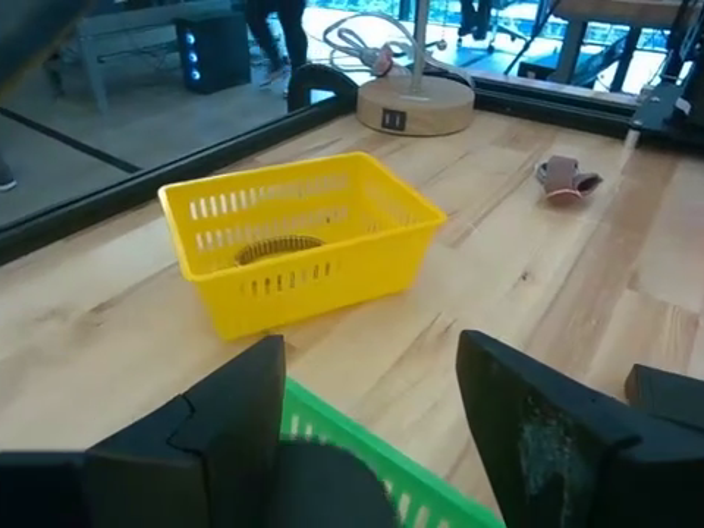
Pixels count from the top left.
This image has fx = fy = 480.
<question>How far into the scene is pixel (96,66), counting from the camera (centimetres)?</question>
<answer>Its depth is about 312.4 cm.</answer>
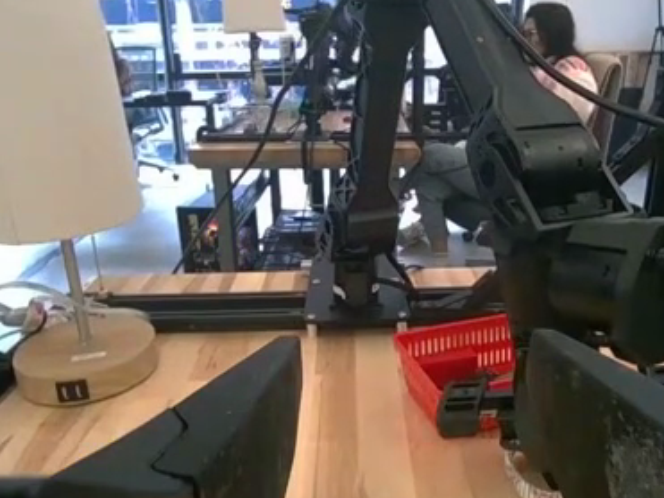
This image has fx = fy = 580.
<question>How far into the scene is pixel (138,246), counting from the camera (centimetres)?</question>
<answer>Its depth is about 346.0 cm.</answer>
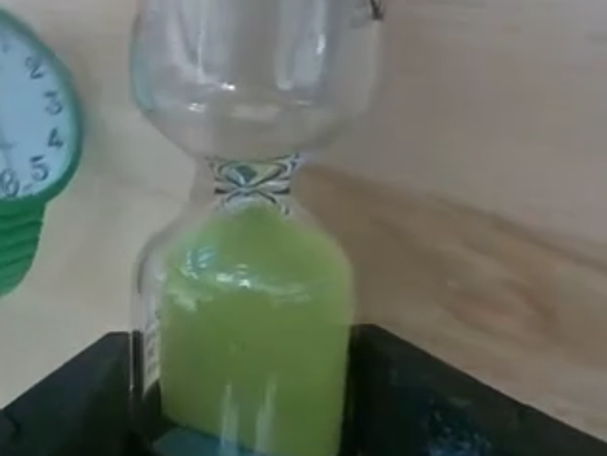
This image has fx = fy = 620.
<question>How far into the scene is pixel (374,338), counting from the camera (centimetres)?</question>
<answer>Its depth is about 10.4 cm.</answer>
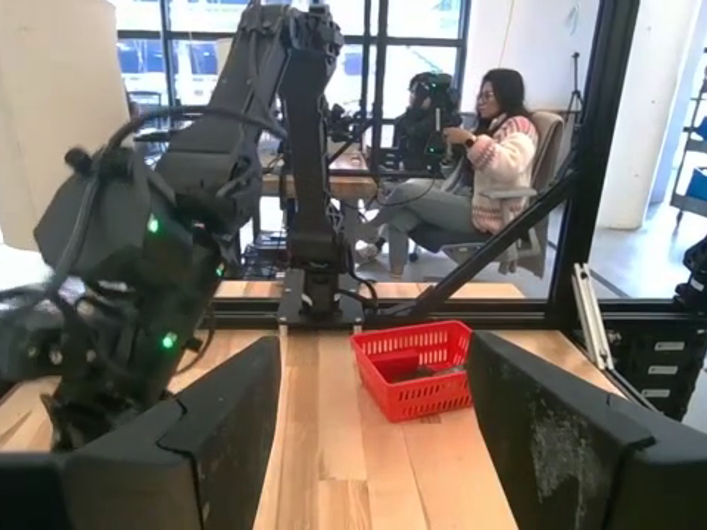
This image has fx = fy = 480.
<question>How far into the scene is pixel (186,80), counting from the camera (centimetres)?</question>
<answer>Its depth is about 409.2 cm.</answer>
